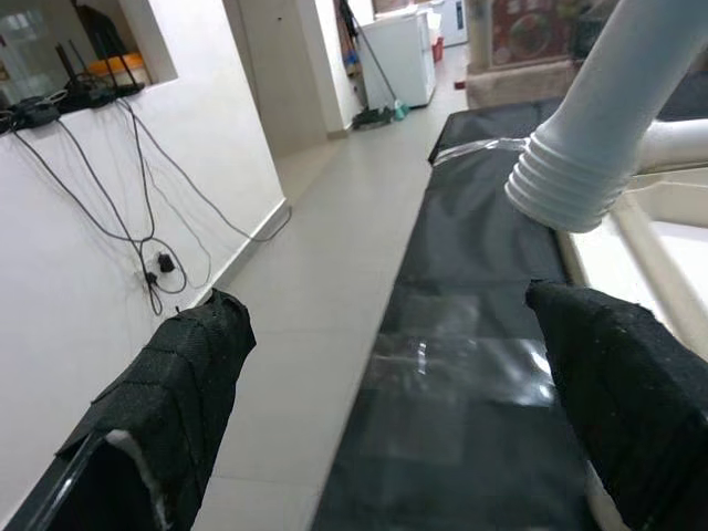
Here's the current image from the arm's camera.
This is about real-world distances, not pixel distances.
<question>dist point column 541, row 52 to point column 403, row 371?</question>
<answer>About 103.5 cm.</answer>
<question>how far away is point column 403, row 371 from the camera in this shot</question>
<answer>That's 28.1 cm.</answer>
<question>what depth is point column 689, row 165 at</question>
<answer>Its depth is about 33.1 cm.</answer>
<question>For this image, determine the depth of point column 648, row 337.</question>
<answer>Looks like 7.0 cm.</answer>
